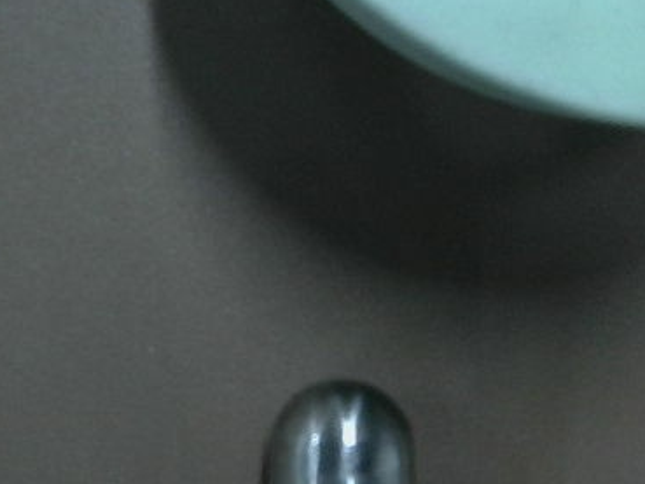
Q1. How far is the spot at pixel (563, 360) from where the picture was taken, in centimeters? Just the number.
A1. 15.7

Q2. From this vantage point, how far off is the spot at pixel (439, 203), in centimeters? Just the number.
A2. 15.4

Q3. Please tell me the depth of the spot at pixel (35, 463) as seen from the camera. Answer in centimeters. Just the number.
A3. 14.5

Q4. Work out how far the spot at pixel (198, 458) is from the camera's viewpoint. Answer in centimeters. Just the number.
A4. 14.9

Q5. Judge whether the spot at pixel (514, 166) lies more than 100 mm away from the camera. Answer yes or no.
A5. Yes.

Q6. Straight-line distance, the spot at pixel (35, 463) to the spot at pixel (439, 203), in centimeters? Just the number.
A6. 8.8

